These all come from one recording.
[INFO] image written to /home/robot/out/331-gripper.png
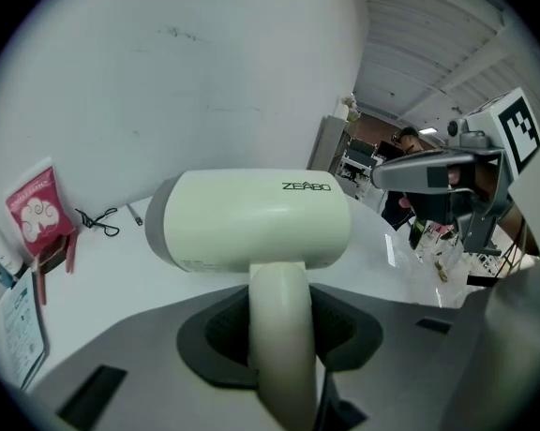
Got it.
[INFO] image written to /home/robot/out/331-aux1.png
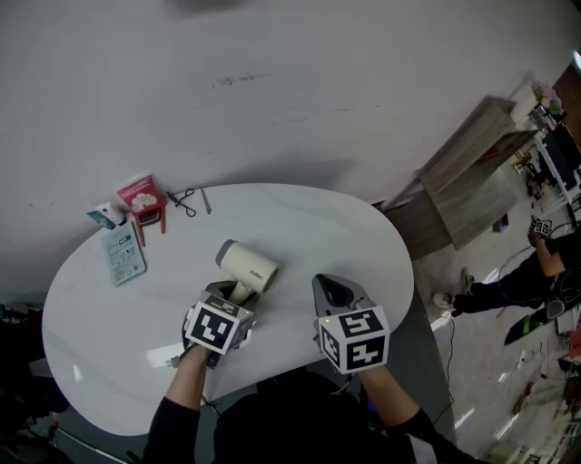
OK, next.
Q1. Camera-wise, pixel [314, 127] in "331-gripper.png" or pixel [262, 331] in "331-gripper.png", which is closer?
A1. The nearer one is pixel [262, 331] in "331-gripper.png".

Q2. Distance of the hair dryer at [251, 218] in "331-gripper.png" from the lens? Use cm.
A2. The hair dryer at [251, 218] in "331-gripper.png" sits about 7.1 centimeters away.

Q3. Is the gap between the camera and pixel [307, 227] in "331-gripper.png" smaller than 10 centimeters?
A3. yes

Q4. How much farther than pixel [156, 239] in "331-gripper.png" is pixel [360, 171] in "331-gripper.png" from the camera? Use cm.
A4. Close to 310.2 centimeters.

